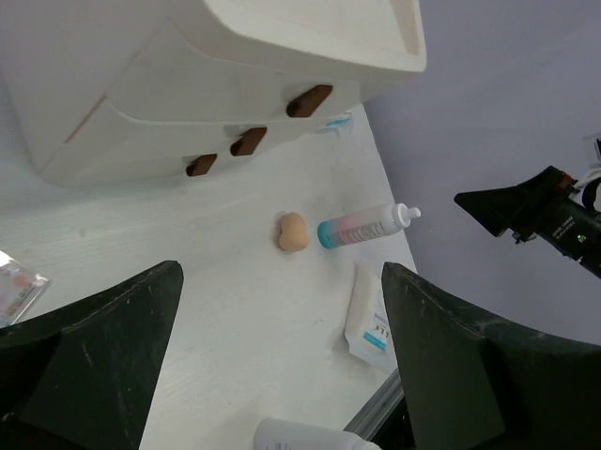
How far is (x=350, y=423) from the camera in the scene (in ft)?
1.743

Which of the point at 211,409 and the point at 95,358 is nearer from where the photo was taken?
the point at 95,358

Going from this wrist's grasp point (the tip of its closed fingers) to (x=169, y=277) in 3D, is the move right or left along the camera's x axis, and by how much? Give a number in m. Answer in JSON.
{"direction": "left", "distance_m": 0.041}

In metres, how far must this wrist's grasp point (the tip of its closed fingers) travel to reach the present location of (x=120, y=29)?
0.134

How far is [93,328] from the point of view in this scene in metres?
0.087

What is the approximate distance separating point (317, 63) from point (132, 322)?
0.186 metres

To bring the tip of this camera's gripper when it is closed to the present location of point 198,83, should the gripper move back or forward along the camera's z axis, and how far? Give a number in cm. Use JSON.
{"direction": "forward", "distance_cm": 4.9}

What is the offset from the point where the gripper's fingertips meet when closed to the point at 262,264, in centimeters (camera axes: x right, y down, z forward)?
(-3.5, 3.0, 32.8)

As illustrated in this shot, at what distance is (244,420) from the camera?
1.337ft

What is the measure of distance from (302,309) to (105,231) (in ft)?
0.907

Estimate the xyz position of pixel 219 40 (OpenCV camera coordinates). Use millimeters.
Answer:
(-33, -84, 164)

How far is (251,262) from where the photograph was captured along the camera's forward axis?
0.464 metres

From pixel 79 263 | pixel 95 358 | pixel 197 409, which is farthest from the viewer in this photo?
pixel 197 409

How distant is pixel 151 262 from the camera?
37.1cm

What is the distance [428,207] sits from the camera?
804mm

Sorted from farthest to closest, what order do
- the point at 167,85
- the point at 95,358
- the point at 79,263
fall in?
the point at 79,263
the point at 167,85
the point at 95,358

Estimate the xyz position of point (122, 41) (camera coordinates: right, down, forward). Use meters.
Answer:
(-0.080, -0.087, 0.170)

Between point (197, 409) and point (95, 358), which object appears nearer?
point (95, 358)

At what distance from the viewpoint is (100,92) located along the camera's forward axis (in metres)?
0.196

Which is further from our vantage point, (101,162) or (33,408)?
(101,162)

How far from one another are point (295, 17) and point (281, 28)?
3.7 centimetres

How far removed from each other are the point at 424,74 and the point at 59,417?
826 mm

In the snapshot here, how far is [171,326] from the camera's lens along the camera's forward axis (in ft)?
0.465

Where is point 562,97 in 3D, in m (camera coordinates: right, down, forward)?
(0.460, -0.224, 0.624)

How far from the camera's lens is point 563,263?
67.5cm

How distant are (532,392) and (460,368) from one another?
25mm

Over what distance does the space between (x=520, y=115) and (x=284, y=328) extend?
574 millimetres
